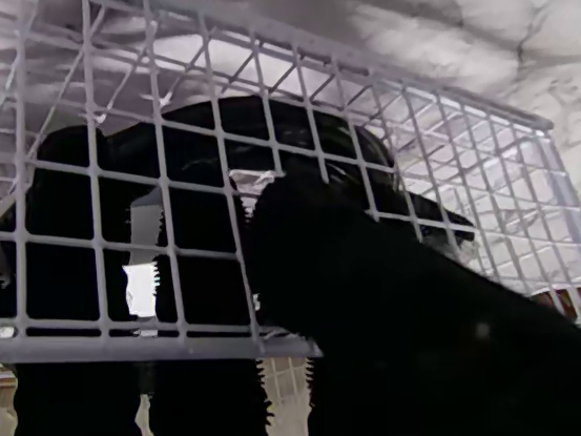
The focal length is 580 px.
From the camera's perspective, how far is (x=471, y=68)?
0.712ft

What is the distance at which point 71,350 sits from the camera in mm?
83

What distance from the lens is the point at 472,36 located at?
200 mm

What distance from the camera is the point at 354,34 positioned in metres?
0.185

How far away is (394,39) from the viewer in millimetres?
192

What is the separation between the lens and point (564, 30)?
0.682 ft

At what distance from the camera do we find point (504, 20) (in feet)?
0.641

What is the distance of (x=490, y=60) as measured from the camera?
0.214m
